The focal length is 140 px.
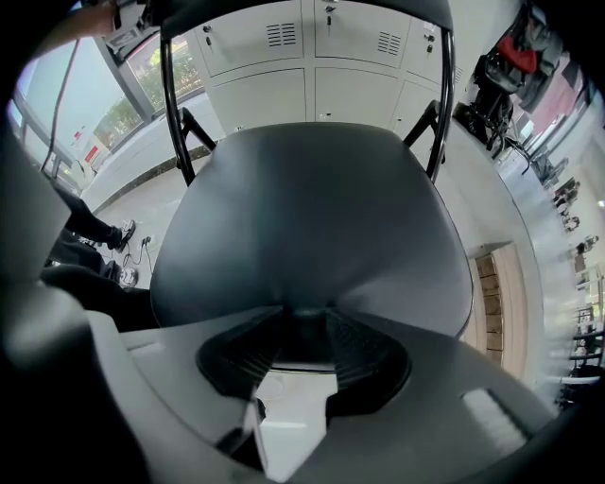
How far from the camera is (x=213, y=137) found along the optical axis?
2.318 ft

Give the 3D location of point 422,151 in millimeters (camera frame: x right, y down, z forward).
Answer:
(588, -434, 530)

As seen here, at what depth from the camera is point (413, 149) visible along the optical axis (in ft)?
1.715

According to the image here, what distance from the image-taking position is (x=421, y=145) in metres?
0.496

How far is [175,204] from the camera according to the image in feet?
2.238

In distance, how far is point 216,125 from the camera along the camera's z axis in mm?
645

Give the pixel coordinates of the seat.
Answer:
(313, 216)

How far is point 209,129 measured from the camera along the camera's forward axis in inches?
25.94

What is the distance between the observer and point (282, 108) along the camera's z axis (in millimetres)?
355

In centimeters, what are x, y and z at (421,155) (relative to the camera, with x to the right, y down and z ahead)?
(60.0, -42.6, 55.3)

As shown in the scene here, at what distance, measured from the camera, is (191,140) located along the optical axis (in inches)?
26.78
